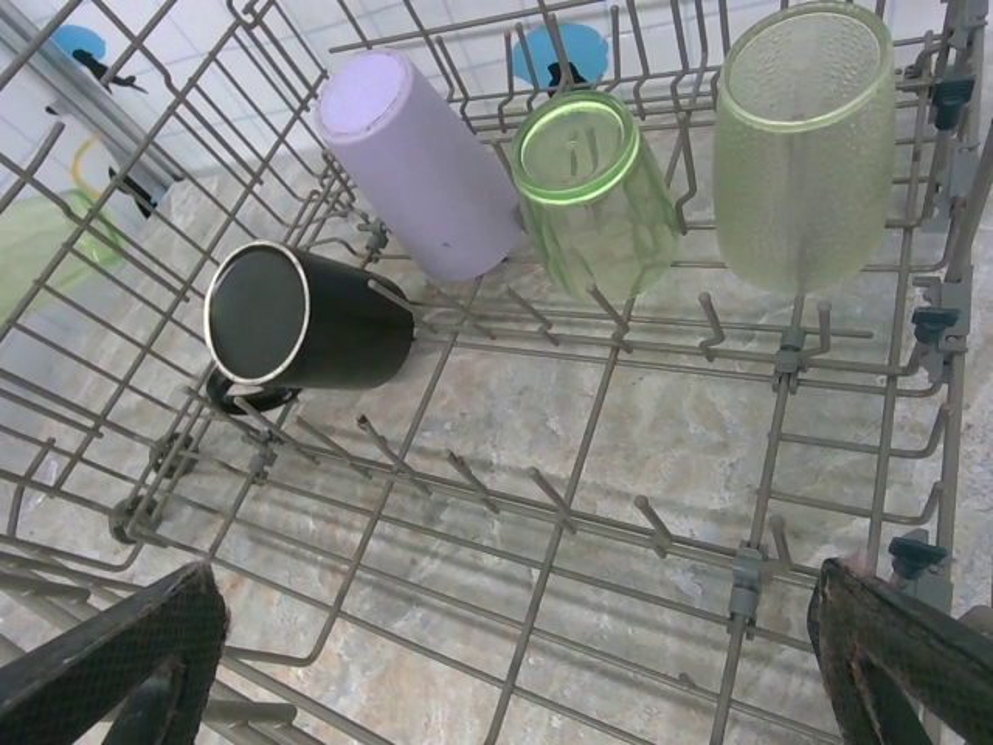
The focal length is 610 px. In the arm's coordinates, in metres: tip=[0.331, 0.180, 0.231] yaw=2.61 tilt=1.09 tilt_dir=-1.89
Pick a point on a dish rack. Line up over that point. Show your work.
Dish rack: at (397, 620)
Going straight down, the gripper lands at: (706, 712)
Error right in the picture ≈ -0.161 m
Error up in the picture ≈ 0.050 m
Picture right, in the arm's axes = (cos(yaw), sin(yaw)) = (cos(2.61), sin(2.61)) = (-0.862, 0.507)
Picture up, in the arm's axes = (-sin(yaw), cos(yaw)) = (-0.507, -0.862)
Move = error right × picture right + error up × picture up = -0.161 × (-0.862, 0.507) + 0.050 × (-0.507, -0.862) = (0.113, -0.125) m
New position = tip + move = (0.331, 0.180) + (0.113, -0.125) = (0.444, 0.055) m
Length of the move = √(0.113² + (-0.125)²) = 0.169 m
Already lined up (within 0.02 m)? 0.169 ≥ 0.02, so no
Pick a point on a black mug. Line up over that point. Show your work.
Black mug: at (295, 318)
Going straight down, the gripper lands at: (706, 712)
Error right in the picture ≈ -0.162 m
Error up in the picture ≈ 0.176 m
Picture right, in the arm's axes = (cos(yaw), sin(yaw)) = (cos(2.61), sin(2.61)) = (-0.862, 0.507)
Picture up, in the arm's axes = (-sin(yaw), cos(yaw)) = (-0.507, -0.862)
Move = error right × picture right + error up × picture up = -0.162 × (-0.862, 0.507) + 0.176 × (-0.507, -0.862) = (0.050, -0.234) m
New position = tip + move = (0.331, 0.180) + (0.050, -0.234) = (0.381, -0.054) m
Length of the move = √(0.050² + (-0.234)²) = 0.239 m
Already lined up (within 0.02 m)? 0.239 ≥ 0.02, so no
